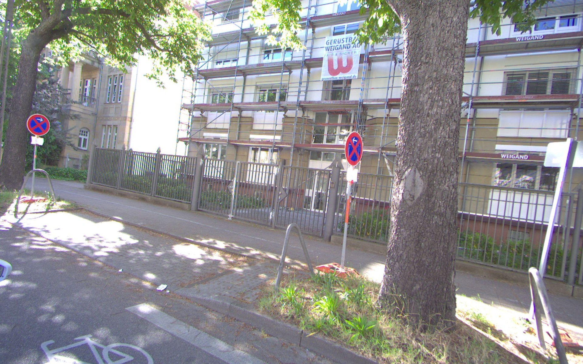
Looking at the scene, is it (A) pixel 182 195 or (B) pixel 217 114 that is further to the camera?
(B) pixel 217 114

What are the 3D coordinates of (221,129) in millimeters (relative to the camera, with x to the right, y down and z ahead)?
(-4411, -3598, 18517)

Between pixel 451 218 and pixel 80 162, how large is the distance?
26.7 meters

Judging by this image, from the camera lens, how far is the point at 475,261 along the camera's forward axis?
665 cm

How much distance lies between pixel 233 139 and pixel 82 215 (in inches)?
413

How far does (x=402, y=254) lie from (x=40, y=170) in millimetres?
22025

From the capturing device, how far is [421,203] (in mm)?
3192

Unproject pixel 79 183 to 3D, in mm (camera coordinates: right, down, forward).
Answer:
(-13439, -388, 18874)

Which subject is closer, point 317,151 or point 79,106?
point 317,151

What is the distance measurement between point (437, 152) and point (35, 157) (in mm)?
22856

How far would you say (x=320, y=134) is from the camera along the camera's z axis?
55.4ft

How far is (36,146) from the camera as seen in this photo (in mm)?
18140

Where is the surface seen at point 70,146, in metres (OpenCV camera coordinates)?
(-17.19, -3.30, 23.23)

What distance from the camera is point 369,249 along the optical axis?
25.5 feet

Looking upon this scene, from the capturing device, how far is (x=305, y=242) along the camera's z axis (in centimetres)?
796

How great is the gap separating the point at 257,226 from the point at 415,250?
270 inches

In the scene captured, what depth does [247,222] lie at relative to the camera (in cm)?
1017

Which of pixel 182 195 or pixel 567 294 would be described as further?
pixel 182 195

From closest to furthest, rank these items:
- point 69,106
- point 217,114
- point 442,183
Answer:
point 442,183 < point 217,114 < point 69,106

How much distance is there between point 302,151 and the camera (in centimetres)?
1598

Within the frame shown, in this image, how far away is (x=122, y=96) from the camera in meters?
23.9

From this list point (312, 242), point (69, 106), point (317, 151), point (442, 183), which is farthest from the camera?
point (69, 106)

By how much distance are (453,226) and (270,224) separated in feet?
22.2
